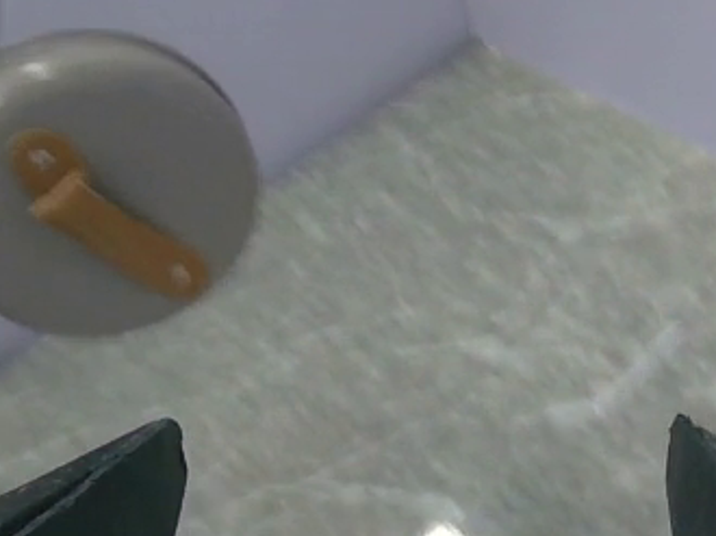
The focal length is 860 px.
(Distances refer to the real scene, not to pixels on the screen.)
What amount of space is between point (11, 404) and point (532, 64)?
642mm

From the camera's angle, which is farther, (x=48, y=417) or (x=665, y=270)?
(x=48, y=417)

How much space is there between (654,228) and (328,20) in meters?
0.43

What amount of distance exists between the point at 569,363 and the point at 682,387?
3.49 inches

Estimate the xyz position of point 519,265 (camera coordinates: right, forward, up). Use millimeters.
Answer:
(142, 740, 1)

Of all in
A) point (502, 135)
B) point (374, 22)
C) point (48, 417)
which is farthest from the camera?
point (374, 22)

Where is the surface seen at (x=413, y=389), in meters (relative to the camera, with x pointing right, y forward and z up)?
(0.045, 0.684, -0.099)

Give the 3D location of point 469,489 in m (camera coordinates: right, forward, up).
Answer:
(0.081, 0.600, -0.160)

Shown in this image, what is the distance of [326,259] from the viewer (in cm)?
83.2

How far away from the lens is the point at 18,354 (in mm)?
891

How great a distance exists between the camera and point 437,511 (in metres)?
0.60

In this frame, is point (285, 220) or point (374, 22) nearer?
point (285, 220)

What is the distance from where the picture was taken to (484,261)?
759 mm

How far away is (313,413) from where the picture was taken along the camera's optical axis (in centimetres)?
70.3

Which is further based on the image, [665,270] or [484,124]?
[484,124]

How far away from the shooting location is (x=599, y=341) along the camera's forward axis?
0.65 m

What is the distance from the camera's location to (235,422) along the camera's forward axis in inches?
28.53

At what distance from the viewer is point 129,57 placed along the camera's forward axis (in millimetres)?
276

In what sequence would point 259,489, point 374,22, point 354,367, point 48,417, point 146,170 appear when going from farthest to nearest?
point 374,22, point 48,417, point 354,367, point 259,489, point 146,170

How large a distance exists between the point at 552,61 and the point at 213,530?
59.1 centimetres

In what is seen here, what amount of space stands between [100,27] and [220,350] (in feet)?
1.03

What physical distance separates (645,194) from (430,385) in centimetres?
26.5

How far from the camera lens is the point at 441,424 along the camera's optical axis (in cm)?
64.9
